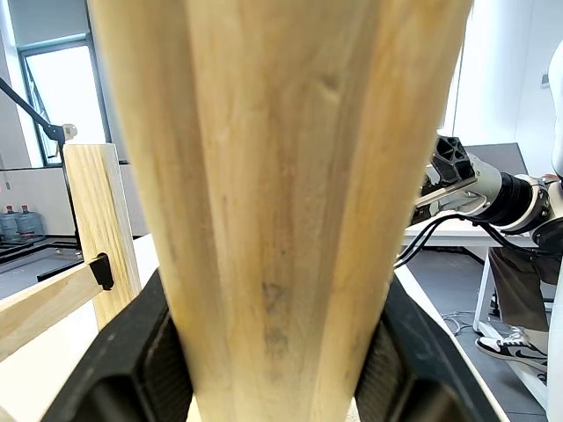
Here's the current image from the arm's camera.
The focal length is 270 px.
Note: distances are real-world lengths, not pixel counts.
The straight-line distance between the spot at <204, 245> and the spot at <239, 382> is 38 mm.
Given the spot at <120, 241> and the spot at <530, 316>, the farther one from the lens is the spot at <530, 316>.
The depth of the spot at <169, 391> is 61 mm.
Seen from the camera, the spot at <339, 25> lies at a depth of 34 mm.
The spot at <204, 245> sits 50 mm from the camera.
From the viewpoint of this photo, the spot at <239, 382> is 66 mm away.
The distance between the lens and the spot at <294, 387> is 66 mm.
